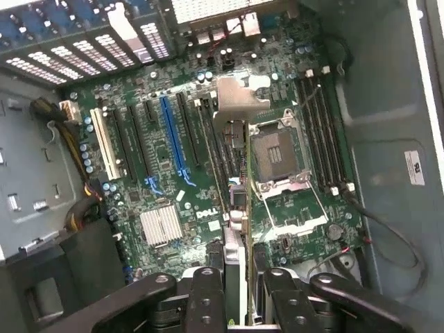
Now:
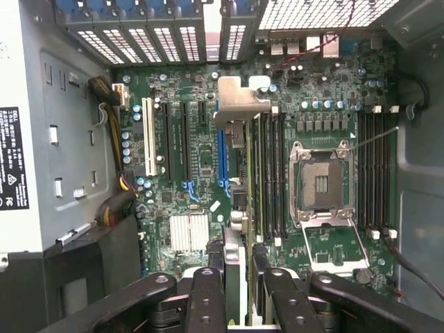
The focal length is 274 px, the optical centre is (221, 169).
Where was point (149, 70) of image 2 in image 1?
[93, 83]
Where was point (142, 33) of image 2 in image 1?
[65, 50]
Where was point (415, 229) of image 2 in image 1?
[371, 178]
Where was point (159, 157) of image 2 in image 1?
[118, 161]
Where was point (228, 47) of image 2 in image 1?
[152, 46]
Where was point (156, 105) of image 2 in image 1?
[105, 114]
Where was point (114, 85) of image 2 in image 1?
[61, 103]
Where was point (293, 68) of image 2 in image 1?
[223, 52]
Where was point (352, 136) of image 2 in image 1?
[294, 103]
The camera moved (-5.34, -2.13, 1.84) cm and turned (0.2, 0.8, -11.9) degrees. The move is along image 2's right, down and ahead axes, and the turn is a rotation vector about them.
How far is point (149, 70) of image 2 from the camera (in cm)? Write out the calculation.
Match in image 1: (93, 83)
Lens distortion: small
Corrected for the turn = (93, 83) rotated by (-0.2, -0.8, 11.9) degrees = (109, 58)
Shift in x = 109 - 149 = -40 px
Pixels from centre = 109 - 221 = -112 px
Depth = (focal length × move right - pixels from centre × move ahead) / shift = (274 × (-5.34) - (-112) × 1.84) / (-40) = (-1463.16 - (-206.08)) / (-40) = -1257.08 / (-40) = 31.4 cm
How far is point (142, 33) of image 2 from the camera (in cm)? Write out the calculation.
Match in image 1: (65, 50)
Lens distortion: small
Corrected for the turn = (65, 50) rotated by (-0.2, -0.8, 11.9) degrees = (88, 20)
Shift in x = 88 - 142 = -54 px
Pixels from centre = 88 - 221 = -133 px
Depth = (focal length × move right - pixels from centre × move ahead) / shift = (274 × (-5.34) - (-133) × 1.84) / (-54) = (-1463.16 - (-244.72)) / (-54) = -1218.44 / (-54) = 22.6 cm
